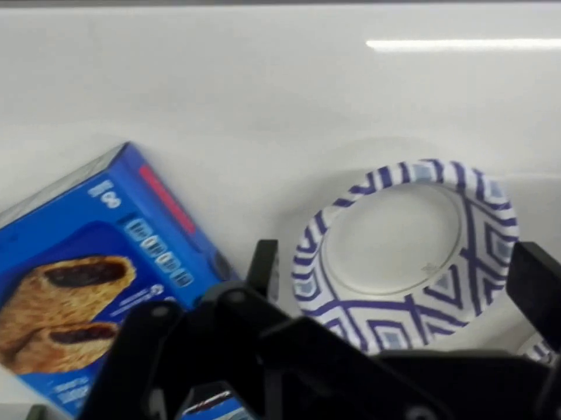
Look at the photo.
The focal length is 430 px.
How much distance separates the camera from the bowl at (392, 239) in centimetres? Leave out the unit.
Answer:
30.7
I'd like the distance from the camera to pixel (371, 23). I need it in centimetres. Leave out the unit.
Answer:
23.2
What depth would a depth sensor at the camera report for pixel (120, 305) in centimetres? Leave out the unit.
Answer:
26.1
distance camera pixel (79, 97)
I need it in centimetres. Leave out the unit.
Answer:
24.4
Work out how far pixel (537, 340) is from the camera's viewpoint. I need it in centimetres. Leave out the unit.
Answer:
35.5
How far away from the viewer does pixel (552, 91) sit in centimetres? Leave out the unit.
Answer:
25.8
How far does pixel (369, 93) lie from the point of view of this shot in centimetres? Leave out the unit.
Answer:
25.2
